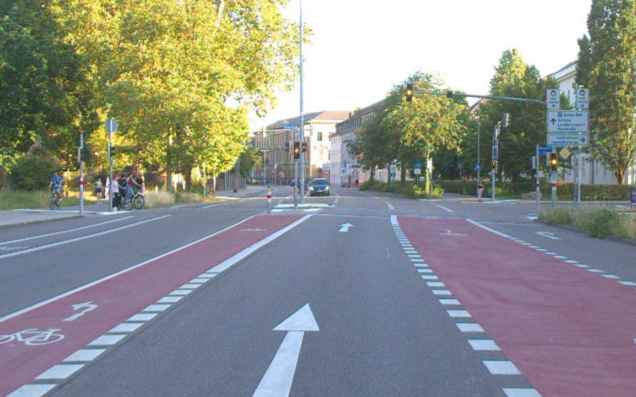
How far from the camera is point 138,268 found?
1494 centimetres

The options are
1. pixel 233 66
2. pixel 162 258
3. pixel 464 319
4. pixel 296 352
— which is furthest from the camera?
pixel 233 66

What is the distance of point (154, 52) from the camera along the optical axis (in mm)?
58007

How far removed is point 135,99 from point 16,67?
21.7m

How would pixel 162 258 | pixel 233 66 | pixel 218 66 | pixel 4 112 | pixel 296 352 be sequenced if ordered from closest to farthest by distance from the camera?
1. pixel 296 352
2. pixel 162 258
3. pixel 218 66
4. pixel 233 66
5. pixel 4 112

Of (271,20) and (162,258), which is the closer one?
(162,258)

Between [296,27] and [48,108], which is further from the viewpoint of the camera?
[48,108]

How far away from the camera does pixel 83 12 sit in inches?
2553

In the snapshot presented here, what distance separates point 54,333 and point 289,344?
92.7 inches

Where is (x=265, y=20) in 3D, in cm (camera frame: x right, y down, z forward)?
(-406, -1333, 6973)

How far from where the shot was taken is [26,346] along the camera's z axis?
809 centimetres

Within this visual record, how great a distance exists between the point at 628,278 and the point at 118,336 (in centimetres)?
902

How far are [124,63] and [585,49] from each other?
37.6 metres

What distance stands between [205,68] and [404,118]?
66.2 feet

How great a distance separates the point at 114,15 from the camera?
70591 mm

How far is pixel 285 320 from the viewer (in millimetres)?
9405

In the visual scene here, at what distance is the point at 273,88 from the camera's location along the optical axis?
72.5 metres

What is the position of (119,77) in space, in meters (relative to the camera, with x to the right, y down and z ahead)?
(-13.73, -7.98, 62.21)

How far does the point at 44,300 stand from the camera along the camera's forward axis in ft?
36.6

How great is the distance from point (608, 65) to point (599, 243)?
52.0m

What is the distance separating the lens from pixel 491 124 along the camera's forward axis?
7872cm

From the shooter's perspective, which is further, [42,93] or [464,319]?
[42,93]

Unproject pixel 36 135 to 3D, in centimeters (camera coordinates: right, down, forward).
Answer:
(-2368, -507, 7607)
